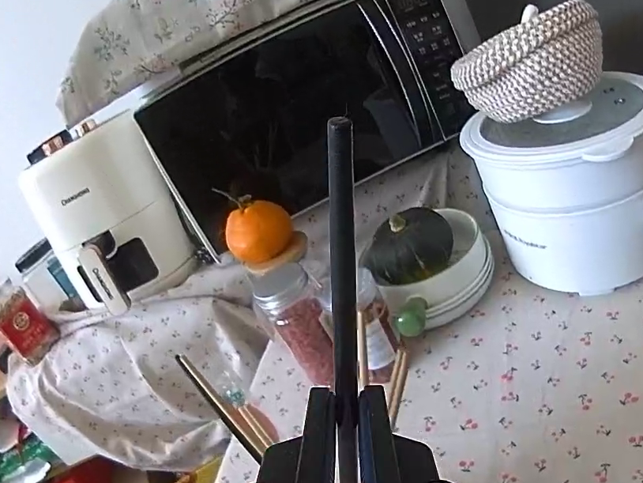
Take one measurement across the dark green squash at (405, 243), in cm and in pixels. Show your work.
Real size ≈ 8.0 cm
Edge pixels: (392, 216), (424, 279)
Apparent size = √((424 - 392)² + (279 - 216)²) = 71 px
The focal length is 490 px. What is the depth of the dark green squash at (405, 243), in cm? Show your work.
Depth = focal length × real size / apparent size = 490 × 8.0 / 71 = 55.2 cm
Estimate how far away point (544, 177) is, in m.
0.41
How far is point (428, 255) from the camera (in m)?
0.54
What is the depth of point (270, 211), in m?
0.57
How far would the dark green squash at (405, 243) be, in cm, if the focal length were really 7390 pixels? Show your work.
Depth = focal length × real size / apparent size = 7390 × 8.0 / 71 = 832.7 cm
